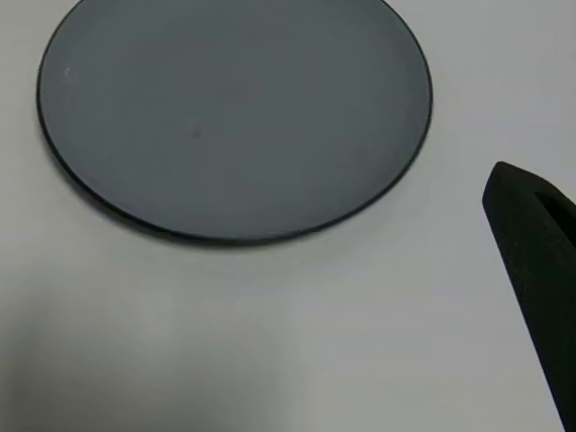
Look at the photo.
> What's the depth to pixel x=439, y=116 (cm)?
41.0cm.
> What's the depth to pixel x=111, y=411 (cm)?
28.8cm.
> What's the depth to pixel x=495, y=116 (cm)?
41.5cm.
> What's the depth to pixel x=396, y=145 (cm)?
36.7cm.
